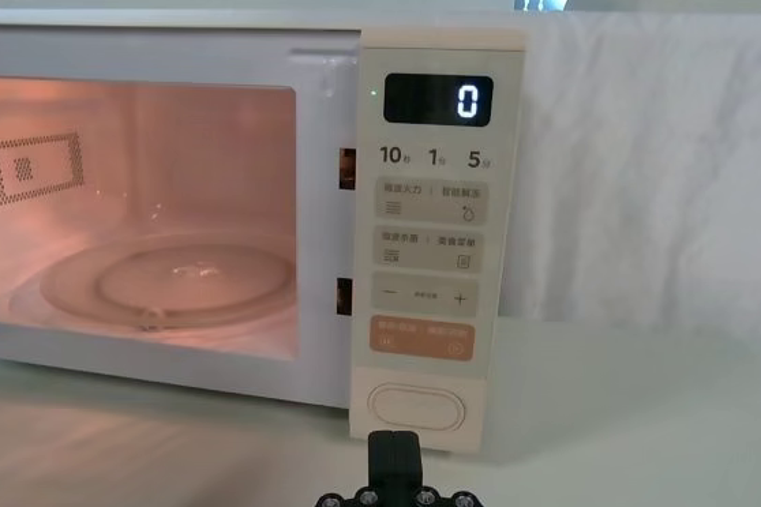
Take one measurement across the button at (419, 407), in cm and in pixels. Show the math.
Actual size ≈ 5.6 cm
Edges: (369, 401), (464, 413)
Size in pixels = √((464 − 369)² + (413 − 401)²) = 96 px
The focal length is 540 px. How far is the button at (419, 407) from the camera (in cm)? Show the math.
Distance from the camera = focal length × actual size ÷ size in pixels = 540 × 5.6 ÷ 96 = 31.5 cm
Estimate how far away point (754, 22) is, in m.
0.513
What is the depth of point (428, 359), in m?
0.308
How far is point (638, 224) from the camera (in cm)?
58.4
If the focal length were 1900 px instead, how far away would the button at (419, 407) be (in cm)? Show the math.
Distance from the camera = focal length × actual size ÷ size in pixels = 1900 × 5.6 ÷ 96 = 110.8 cm
